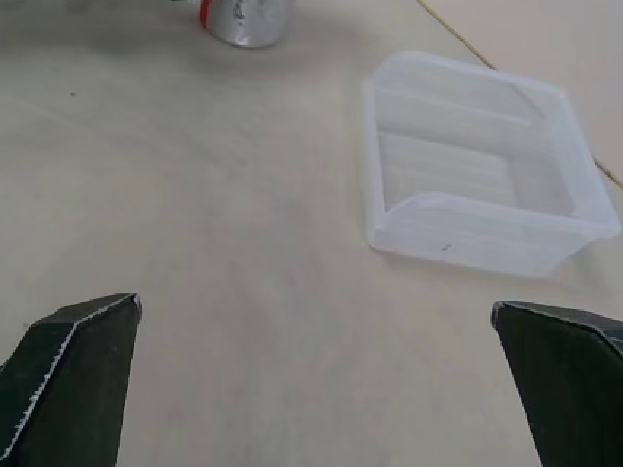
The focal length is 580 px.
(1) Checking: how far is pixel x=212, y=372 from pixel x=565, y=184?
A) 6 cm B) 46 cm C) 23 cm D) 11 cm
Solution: C
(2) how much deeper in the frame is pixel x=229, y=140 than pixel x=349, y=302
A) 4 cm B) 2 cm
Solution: A
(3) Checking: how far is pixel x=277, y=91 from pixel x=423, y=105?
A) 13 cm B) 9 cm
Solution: B
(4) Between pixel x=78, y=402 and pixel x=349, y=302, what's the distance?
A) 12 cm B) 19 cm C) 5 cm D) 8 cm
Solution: B
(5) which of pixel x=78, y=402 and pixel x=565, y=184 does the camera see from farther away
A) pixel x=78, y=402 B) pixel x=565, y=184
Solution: B
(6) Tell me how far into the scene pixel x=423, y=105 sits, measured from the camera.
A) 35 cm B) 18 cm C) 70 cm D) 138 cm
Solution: A
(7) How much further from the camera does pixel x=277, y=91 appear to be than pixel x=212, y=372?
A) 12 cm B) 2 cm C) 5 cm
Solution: A
